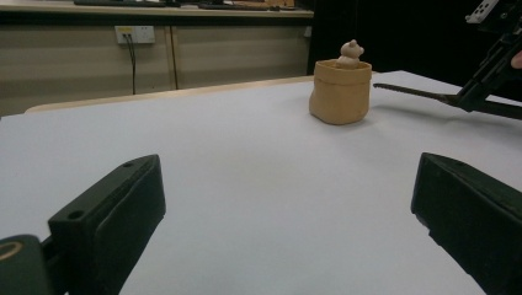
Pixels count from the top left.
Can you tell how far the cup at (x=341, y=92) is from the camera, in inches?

13.6 inches.

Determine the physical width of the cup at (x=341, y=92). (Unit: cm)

7.5 centimetres.

